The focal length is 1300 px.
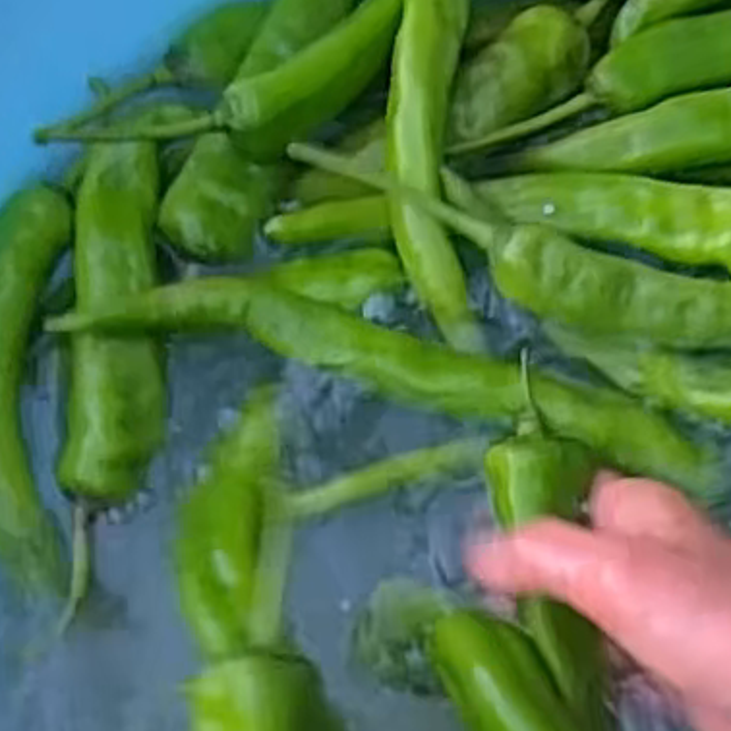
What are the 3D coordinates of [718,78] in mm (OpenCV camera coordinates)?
(129, -105, 476)

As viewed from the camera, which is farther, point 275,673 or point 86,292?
point 86,292

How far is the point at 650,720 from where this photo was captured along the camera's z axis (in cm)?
38.5

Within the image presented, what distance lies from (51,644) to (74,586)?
0.065 feet

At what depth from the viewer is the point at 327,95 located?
1.523 ft

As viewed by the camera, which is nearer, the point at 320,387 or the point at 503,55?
the point at 320,387

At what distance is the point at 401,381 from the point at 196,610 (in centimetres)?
9.7

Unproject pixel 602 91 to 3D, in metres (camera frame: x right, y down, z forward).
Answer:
(0.085, -0.098, 0.468)

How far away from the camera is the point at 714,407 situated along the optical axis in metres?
0.412

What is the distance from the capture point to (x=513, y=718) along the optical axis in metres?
0.363

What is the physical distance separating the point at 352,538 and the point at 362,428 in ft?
0.117

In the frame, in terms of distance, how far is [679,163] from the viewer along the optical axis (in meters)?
0.454

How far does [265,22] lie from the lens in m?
0.489

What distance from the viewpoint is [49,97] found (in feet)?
1.538

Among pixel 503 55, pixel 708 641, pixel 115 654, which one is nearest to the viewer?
pixel 708 641

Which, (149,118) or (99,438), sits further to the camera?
(149,118)

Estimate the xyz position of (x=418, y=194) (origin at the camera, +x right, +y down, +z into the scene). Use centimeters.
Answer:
(1.8, -5.7, 43.9)

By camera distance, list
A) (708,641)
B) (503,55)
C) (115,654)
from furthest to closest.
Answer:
(503,55)
(115,654)
(708,641)

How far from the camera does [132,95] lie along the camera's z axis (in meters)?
0.485

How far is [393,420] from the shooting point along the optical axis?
419 mm

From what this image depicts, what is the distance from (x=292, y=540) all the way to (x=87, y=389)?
8.3 centimetres

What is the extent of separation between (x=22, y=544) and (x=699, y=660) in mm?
216

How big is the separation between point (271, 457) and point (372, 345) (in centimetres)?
4.9
